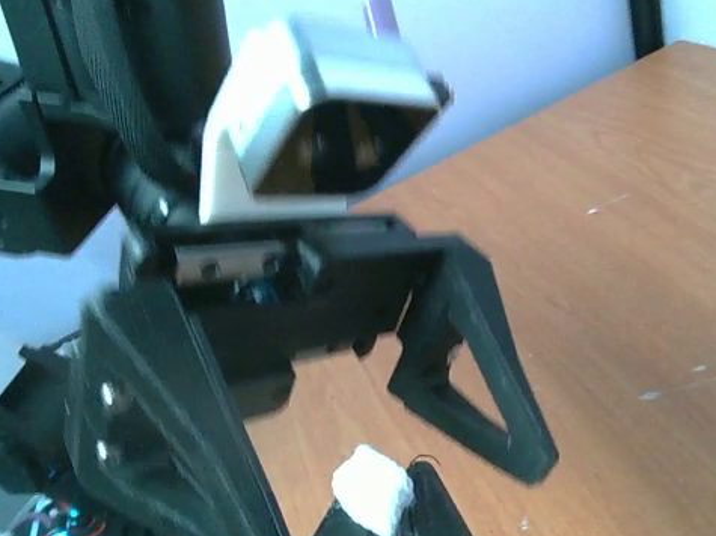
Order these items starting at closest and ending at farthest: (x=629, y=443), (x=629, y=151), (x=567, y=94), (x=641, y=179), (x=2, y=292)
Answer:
(x=629, y=443)
(x=641, y=179)
(x=629, y=151)
(x=2, y=292)
(x=567, y=94)

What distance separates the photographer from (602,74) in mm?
799

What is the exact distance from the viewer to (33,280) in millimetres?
727

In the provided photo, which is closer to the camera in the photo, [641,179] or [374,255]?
[374,255]

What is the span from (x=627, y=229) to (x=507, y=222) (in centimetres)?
11.8

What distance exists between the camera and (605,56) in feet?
2.579

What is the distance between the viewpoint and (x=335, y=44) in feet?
0.461

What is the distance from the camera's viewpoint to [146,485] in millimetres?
156

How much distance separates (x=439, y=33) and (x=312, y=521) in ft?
1.857

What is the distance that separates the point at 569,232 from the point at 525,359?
0.154 metres

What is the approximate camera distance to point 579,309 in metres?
0.462

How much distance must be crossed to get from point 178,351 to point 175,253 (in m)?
0.038

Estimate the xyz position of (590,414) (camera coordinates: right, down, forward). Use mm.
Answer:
(157, 100, 389)

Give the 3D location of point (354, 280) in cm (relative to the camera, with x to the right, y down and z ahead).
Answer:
(-0.1, 0.4, 19.3)

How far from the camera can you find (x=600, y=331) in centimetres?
43.7

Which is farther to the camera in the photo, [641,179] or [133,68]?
[641,179]

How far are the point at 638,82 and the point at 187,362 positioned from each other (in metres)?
0.717

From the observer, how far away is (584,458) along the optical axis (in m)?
0.367

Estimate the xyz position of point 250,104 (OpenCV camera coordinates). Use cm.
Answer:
(-2.6, -4.0, 14.7)

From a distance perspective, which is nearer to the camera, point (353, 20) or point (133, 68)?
point (133, 68)

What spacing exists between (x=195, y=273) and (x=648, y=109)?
62.5 centimetres

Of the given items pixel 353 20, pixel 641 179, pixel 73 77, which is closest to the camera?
pixel 73 77

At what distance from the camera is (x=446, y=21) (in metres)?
0.708
